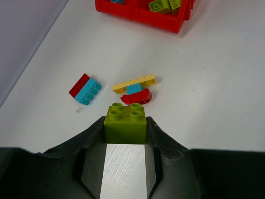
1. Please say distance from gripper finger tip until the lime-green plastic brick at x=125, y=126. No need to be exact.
Approximately 3 centimetres.
